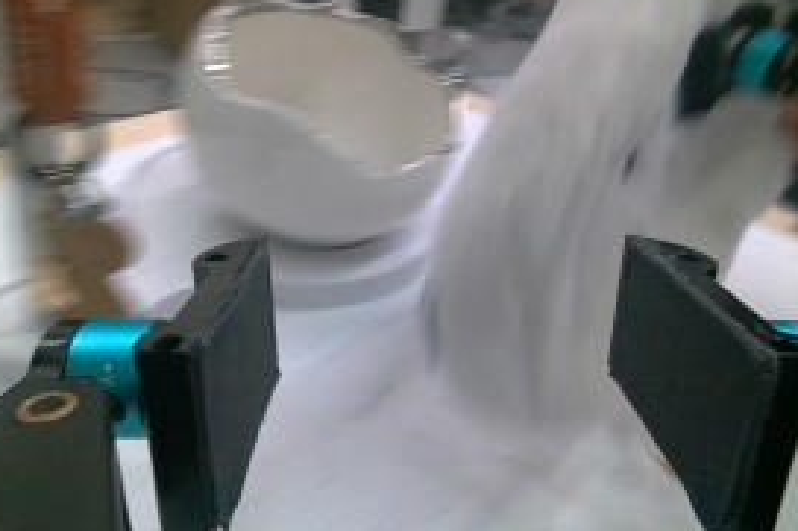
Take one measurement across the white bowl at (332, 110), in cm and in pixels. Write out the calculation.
Actual size ≈ 12.0 cm
Opposite edges: (184, 75), (443, 170)
Apparent size = √((443 - 184)² + (170 - 75)²) = 276 px
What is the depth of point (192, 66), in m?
0.275
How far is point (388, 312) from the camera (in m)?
0.303
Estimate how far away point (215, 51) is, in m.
0.270
